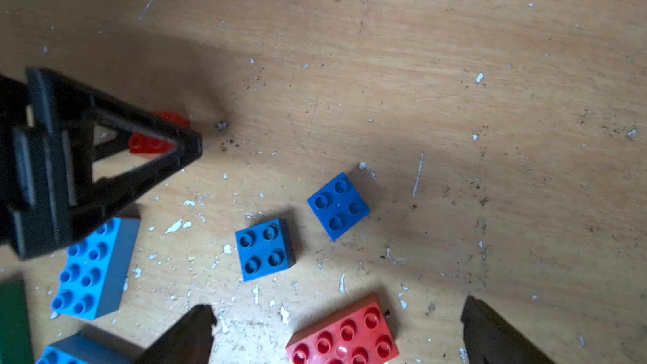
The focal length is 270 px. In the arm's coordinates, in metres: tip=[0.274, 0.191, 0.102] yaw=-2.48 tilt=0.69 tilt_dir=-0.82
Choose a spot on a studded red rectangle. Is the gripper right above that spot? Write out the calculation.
Studded red rectangle: at (342, 348)
Where the gripper would land: (341, 276)
Offset right in the image ~ 0.002 m
Offset up in the image ~ -0.035 m
Image right, in the arm's axes = (cos(yaw), sin(yaw)) = (cos(-2.48), sin(-2.48)) = (-0.789, -0.614)
Image up, in the arm's axes = (-sin(yaw), cos(yaw)) = (0.614, -0.789)
Move = offset right * image right + offset up * image up = 0.002 * (-0.789, -0.614) + (-0.035) * (0.614, -0.789) = (-0.023, 0.026) m
New position = tip + move = (0.274, 0.191) + (-0.023, 0.026) = (0.251, 0.217) m
Distance to move = sqrt((-0.023)**2 + 0.026**2) = 0.035 m
Lined up (within 0.02 m)? 0.035 >= 0.02, so no
